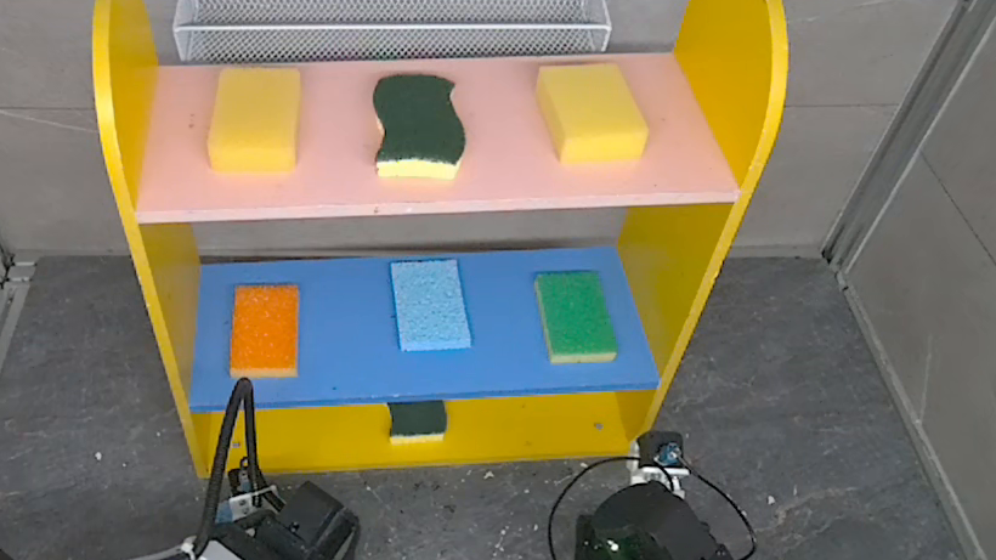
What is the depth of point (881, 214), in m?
1.188
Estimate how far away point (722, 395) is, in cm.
108.8
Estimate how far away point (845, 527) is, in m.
0.978
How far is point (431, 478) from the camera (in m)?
1.008
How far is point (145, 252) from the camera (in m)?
0.728
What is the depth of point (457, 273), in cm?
100.2
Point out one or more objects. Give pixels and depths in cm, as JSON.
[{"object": "bright green sponge", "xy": [577, 323], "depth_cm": 94.4}, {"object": "orange sponge", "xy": [265, 320], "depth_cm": 94.7}, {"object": "yellow shelf with coloured boards", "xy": [431, 262], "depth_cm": 100.8}]
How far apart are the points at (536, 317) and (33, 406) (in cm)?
61.3
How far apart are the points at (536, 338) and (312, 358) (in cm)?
24.1
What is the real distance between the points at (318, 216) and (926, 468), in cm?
84.2
